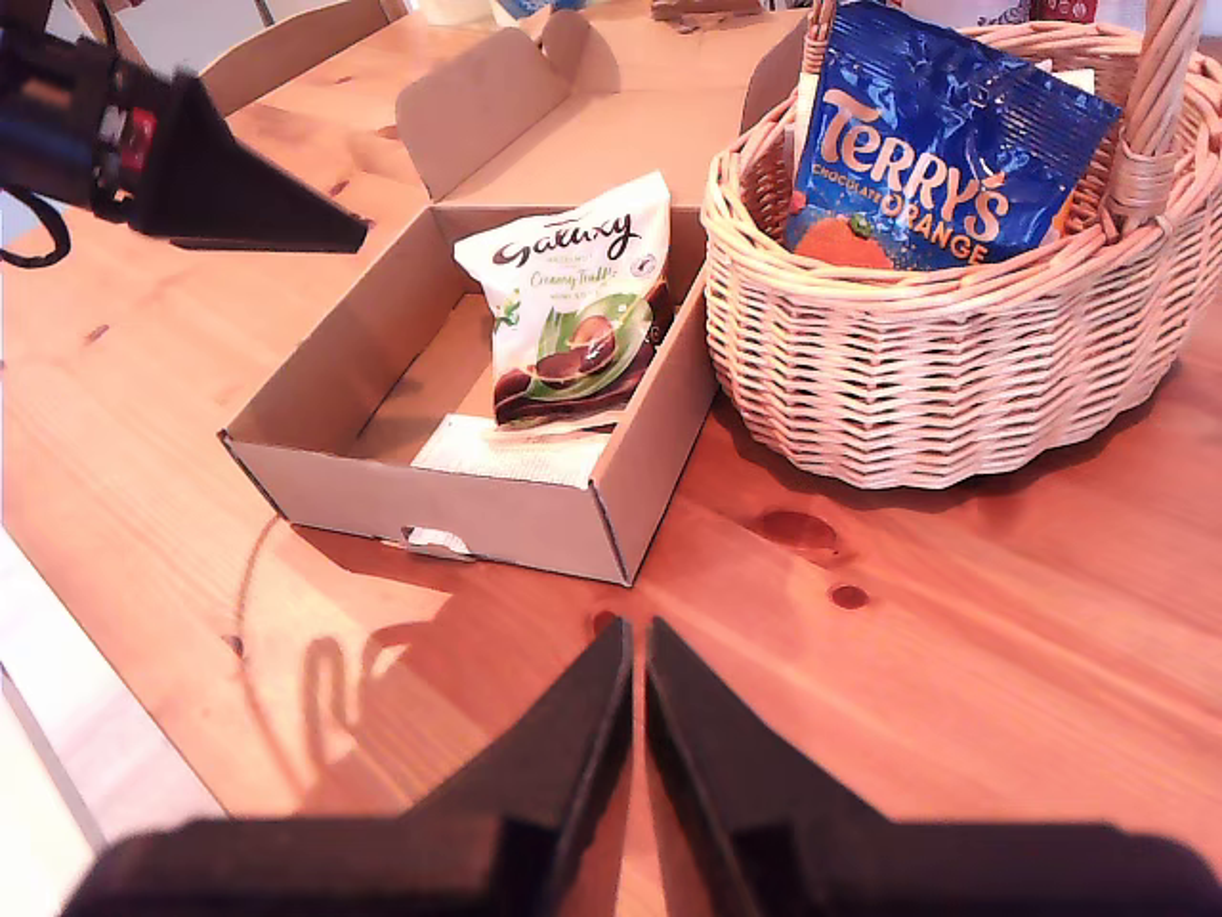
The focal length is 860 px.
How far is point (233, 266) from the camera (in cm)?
66.4
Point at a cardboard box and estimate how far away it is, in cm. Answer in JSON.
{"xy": [449, 505], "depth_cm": 37.2}
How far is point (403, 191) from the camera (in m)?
0.690
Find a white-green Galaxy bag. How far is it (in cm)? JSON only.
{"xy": [575, 308], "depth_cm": 45.3}
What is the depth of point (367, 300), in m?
0.473
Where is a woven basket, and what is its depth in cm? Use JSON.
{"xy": [917, 365], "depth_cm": 31.8}
